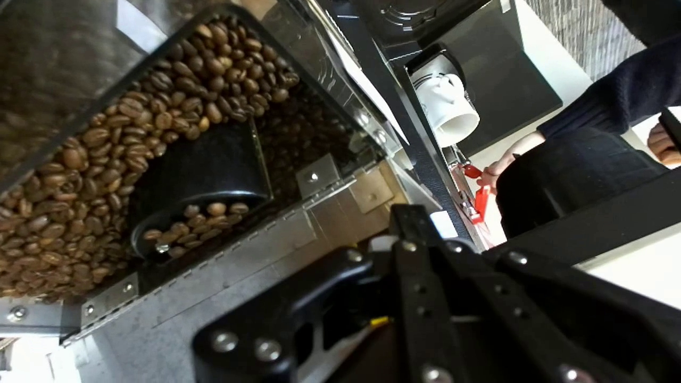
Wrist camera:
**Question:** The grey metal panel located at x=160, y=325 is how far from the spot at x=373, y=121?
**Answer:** The distance is about 18.3 cm.

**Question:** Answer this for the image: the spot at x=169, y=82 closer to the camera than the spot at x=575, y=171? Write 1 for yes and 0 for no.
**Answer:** 1

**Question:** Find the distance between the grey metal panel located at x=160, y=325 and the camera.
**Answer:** 24.5 cm or so.

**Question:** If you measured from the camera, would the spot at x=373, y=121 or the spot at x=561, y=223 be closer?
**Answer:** Looks like the spot at x=373, y=121.

